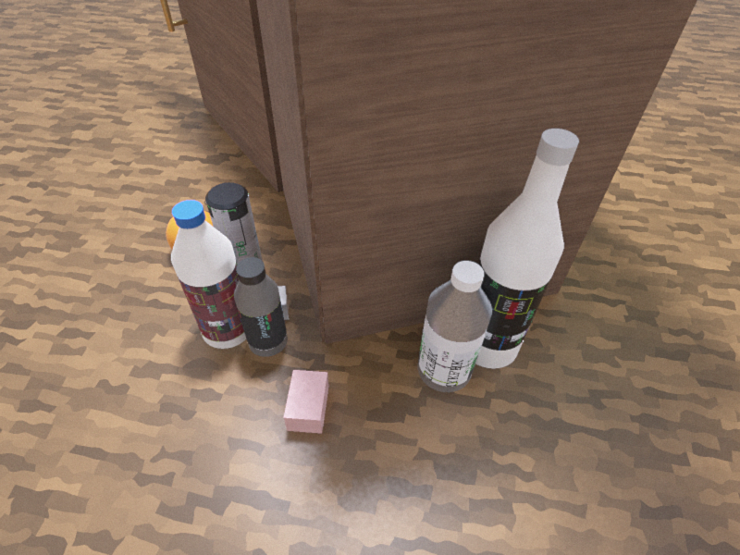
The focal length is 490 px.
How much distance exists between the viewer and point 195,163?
880 mm

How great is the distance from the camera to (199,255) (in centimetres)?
50.6

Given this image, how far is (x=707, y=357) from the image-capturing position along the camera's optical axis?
0.620m

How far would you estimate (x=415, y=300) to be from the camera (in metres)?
0.607

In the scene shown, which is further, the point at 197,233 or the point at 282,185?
the point at 282,185

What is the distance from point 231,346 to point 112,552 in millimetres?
243

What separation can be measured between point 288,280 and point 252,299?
0.164 meters

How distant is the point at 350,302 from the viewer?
574 millimetres

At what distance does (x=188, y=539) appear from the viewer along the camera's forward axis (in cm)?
47.0

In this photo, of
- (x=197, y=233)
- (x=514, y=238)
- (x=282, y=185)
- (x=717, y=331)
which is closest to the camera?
(x=514, y=238)

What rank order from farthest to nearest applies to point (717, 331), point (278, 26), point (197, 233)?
point (717, 331) → point (197, 233) → point (278, 26)

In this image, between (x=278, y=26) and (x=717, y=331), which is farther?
(x=717, y=331)

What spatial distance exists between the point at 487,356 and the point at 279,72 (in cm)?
39.3

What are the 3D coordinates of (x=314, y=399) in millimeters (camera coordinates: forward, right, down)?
(536, -61, 134)

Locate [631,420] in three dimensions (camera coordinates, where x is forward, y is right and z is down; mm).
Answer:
(561, 302, 165)

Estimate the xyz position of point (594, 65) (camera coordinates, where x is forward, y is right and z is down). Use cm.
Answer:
(42.5, 19.6, -18.6)

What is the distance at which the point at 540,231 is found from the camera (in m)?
0.451

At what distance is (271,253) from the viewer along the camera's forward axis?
0.730 metres

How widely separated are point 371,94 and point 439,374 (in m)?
0.316

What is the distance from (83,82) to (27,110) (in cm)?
13.9

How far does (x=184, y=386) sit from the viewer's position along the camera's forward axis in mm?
580

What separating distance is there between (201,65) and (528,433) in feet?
2.716

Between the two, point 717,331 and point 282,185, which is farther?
point 282,185
